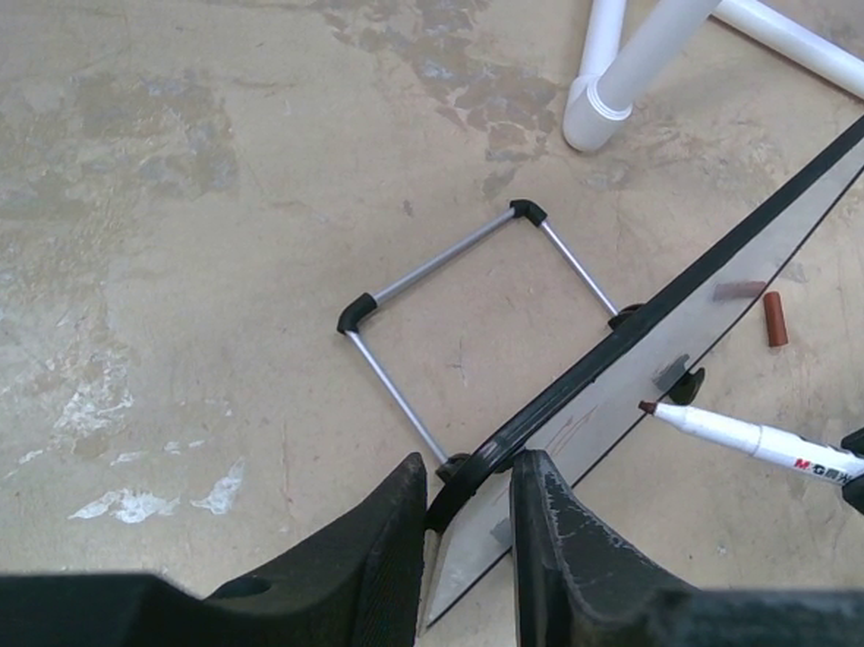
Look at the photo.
How far from the tips of my gripper is the small red cap located at (776, 319)? Round it.
=> 0.37 metres
